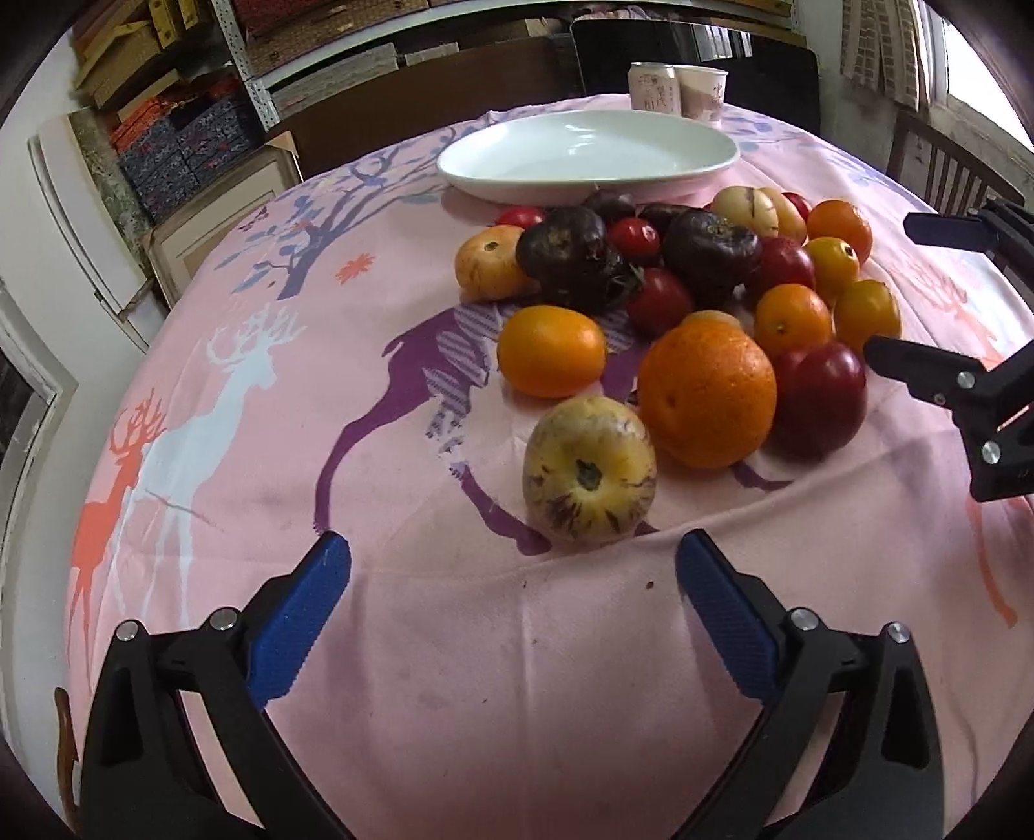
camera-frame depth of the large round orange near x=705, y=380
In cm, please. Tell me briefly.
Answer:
About 10.0 centimetres from the camera.
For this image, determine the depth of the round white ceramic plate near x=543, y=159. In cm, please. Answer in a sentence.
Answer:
The round white ceramic plate near x=543, y=159 sits about 31.0 centimetres away.
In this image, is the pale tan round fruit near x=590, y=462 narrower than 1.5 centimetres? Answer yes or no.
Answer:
No
